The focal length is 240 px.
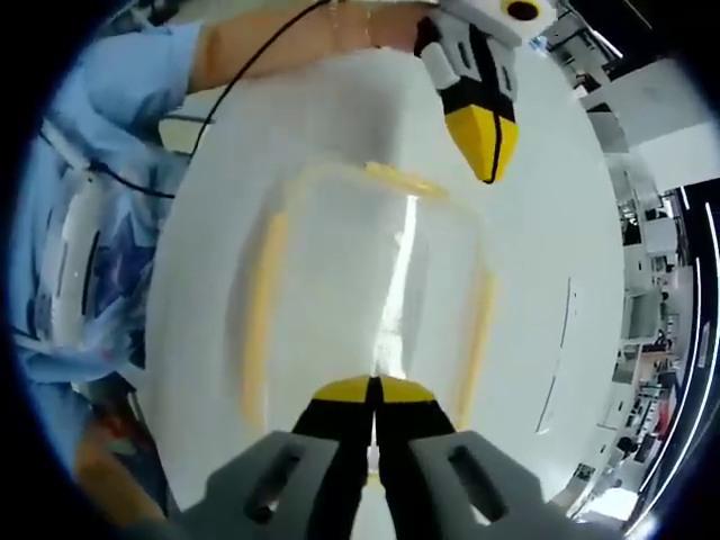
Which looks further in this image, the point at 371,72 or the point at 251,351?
the point at 371,72

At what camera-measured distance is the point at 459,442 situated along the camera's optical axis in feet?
0.175

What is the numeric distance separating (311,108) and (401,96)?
117 mm

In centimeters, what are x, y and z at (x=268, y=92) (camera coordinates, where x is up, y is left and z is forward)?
(19.8, 11.6, 18.4)

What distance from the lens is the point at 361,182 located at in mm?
210

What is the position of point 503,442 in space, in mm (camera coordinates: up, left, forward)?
(-258, -197, 250)

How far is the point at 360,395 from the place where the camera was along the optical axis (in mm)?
87

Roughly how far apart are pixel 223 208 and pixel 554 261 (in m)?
0.445

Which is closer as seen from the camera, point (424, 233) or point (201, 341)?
point (201, 341)

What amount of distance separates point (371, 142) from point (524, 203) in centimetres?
23.7

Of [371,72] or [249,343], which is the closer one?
[249,343]

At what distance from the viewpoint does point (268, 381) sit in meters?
0.171

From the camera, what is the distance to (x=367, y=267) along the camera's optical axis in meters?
0.205

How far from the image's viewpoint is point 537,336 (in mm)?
277

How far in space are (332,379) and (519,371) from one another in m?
0.251

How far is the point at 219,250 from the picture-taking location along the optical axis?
167mm

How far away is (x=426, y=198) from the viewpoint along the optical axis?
9.07 inches

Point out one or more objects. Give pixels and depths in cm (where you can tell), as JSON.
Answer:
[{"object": "white table", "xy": [551, 225], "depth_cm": 31.0}, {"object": "clear storage box", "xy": [371, 281]}]
